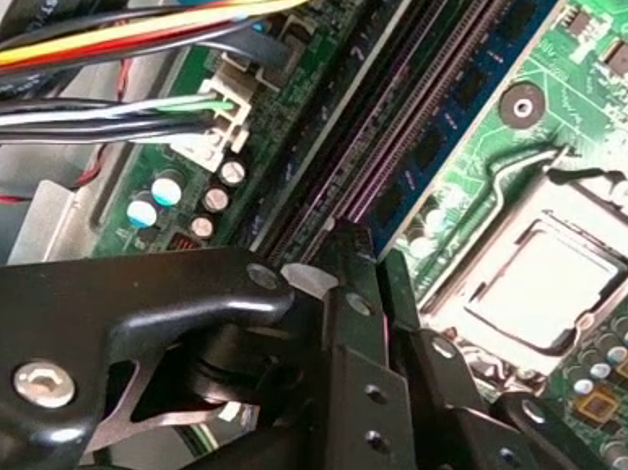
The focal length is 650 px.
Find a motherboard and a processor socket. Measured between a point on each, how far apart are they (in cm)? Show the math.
Motherboard: pixel (558, 114), depth ≈ 16.7 cm
Processor socket: pixel (565, 256), depth ≈ 18.3 cm
Difference across the image ≈ 3.6 cm
Depth difference = 18.3 − 16.7 = 1.6 cm
Straight-line distance = √(difference across the image² + depth difference²) = √(3.6² + 1.6²) = 3.9 cm
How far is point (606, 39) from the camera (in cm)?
15.7
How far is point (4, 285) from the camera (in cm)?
8.4
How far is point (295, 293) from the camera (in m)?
0.127
